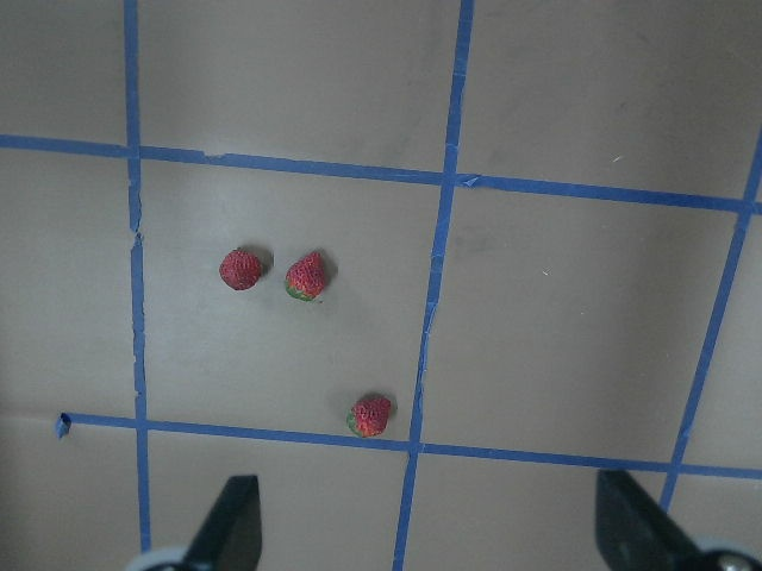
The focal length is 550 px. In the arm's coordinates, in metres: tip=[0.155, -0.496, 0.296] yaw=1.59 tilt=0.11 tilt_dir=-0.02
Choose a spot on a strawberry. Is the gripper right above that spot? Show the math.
Strawberry: pixel (242, 267)
Where the gripper would land: (402, 280)
Offset right in the picture ≈ -0.123 m
Offset up in the picture ≈ 0.018 m
Picture right, in the arm's axes = (cos(yaw), sin(yaw)) = (cos(1.59), sin(1.59)) = (-0.019, 1.000)
Picture up, in the arm's axes = (-sin(yaw), cos(yaw)) = (-1.000, -0.019)
Move = offset right · picture right + offset up · picture up = -0.123 · (-0.019, 1.000) + 0.018 · (-1.000, -0.019) = (-0.016, -0.123) m
Goal = tip + move = (0.155, -0.496) + (-0.016, -0.123) = (0.139, -0.619) m
Distance to move = √((-0.016)² + (-0.123)²) = 0.124 m
Lined up (within 0.02 m)? 0.124 ≥ 0.02, so no
